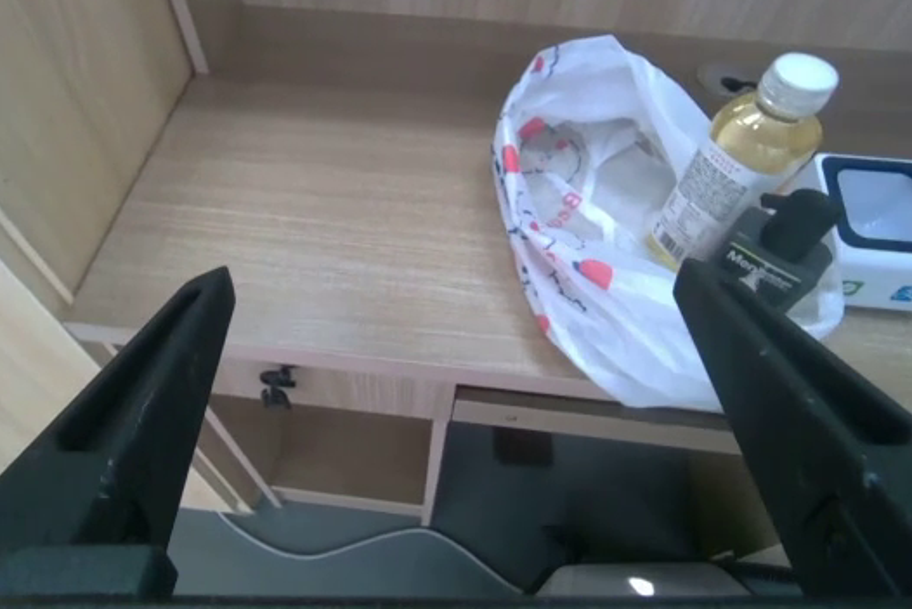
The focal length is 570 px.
Q: how long the bottle near <767, 130> in real life
(in centimetres)
A: The longest visible dimension of the bottle near <767, 130> is 17.6 centimeters.
Q: Can the hand, opened 10 centimeters, get around the bottle near <767, 130>? Reply YES or NO.
A: YES
Q: Which of the bottle near <767, 130> or the bag near <600, 130> is the shorter distance from the camera?
A: Comparing the bottle near <767, 130> with the bag near <600, 130>, the nearer to the camera is the bottle.
